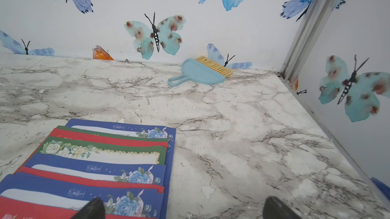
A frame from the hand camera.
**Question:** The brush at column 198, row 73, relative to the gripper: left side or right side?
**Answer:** right

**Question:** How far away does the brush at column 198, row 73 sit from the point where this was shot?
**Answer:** 394 millimeters

